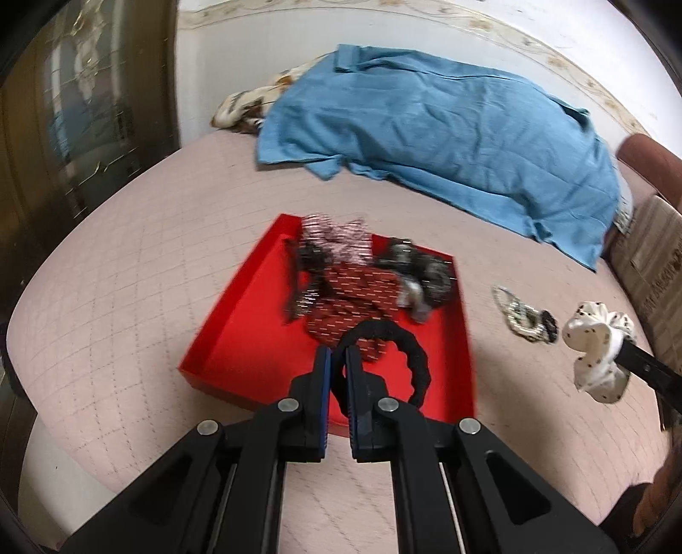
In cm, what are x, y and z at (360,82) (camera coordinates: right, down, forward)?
(6.1, -55.2, 55.3)

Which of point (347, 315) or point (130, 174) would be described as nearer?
point (347, 315)

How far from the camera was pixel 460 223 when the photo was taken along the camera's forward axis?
1.509 ft

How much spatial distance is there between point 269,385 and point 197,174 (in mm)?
480

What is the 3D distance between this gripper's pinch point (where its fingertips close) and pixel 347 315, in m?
0.101

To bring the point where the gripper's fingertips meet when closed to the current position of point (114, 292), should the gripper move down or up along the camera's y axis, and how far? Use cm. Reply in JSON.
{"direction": "up", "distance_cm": 2.6}

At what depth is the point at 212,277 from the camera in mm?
281

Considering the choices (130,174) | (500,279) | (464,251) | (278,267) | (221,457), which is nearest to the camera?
(221,457)

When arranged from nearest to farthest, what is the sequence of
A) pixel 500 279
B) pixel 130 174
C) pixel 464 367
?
pixel 464 367 < pixel 500 279 < pixel 130 174

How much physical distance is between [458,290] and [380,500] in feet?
0.754

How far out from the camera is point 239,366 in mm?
210

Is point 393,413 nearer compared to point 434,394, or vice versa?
point 393,413

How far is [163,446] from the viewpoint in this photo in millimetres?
148

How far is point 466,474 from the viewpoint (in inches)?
1.97

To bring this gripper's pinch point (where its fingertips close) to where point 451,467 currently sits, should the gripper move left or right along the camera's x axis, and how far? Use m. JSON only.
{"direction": "right", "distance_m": 0.035}

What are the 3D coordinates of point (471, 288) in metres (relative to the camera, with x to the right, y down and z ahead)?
(0.188, 0.003, 0.336)

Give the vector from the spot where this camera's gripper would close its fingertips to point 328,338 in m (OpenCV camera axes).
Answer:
(-0.009, 0.012, 0.101)

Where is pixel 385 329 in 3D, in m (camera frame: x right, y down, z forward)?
(0.026, 0.023, 0.139)

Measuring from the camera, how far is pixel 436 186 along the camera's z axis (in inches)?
20.65

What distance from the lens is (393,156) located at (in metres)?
0.518

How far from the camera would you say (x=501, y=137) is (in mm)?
430

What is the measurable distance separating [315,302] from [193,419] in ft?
0.503

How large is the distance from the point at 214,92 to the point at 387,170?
0.860 meters

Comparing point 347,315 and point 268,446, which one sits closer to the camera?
point 268,446

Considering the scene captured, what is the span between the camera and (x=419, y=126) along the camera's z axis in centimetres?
47.3

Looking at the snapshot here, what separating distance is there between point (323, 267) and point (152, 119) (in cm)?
105.5

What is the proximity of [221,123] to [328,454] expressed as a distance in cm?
86.2
